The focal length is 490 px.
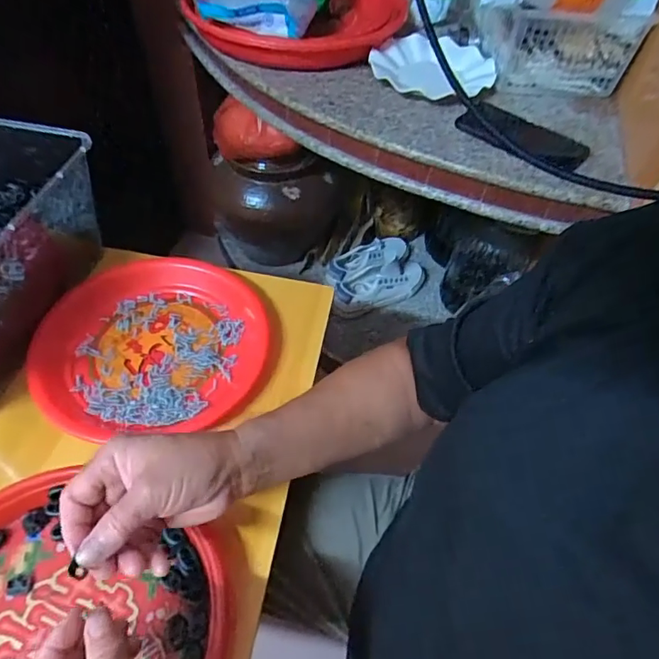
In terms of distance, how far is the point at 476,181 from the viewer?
622 millimetres

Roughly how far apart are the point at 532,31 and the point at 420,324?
0.639 meters

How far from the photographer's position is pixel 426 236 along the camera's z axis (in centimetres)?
127.3

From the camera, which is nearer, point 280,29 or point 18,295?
point 18,295

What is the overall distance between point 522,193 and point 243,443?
0.476 metres

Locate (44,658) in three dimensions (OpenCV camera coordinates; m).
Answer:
(-0.158, 0.182, 0.273)

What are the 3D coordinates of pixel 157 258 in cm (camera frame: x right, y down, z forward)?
(-20.2, -8.3, 57.7)

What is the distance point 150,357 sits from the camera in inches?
20.22

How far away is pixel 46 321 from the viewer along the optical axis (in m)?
0.500

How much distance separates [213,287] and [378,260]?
2.068 ft

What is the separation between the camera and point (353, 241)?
1.223m

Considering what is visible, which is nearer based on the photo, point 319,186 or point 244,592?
point 244,592

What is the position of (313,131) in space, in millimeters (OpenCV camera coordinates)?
(-23, -278, 692)

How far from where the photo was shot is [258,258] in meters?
1.183

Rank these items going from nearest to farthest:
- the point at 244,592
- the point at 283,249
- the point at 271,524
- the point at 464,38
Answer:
the point at 244,592 → the point at 271,524 → the point at 464,38 → the point at 283,249

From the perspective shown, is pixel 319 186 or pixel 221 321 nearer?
pixel 221 321

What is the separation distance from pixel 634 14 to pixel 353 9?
43.8 cm

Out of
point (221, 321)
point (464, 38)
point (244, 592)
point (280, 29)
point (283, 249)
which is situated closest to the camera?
point (244, 592)

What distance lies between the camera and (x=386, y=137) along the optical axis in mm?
649

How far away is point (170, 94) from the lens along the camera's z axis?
38.02 inches

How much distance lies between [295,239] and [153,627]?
88.6 centimetres

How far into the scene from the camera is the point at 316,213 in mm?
1093

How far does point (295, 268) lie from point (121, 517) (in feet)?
3.126
